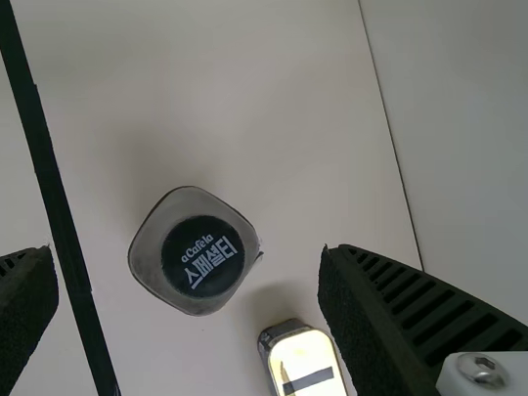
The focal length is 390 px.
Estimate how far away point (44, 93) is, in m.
0.320
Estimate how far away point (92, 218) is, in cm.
32.6
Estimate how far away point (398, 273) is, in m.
0.094
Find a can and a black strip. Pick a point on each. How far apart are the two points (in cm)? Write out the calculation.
Can: at (298, 355), depth ≈ 30.5 cm
Black strip: at (323, 374), depth ≈ 30.8 cm
Offset in the image plane ≈ 2.6 cm
Depth offset = 30.8 − 30.5 = 0.3 cm
Straight-line distance = √(offset in the image plane² + depth offset²) = √(2.6² + 0.3²) = 2.6 cm
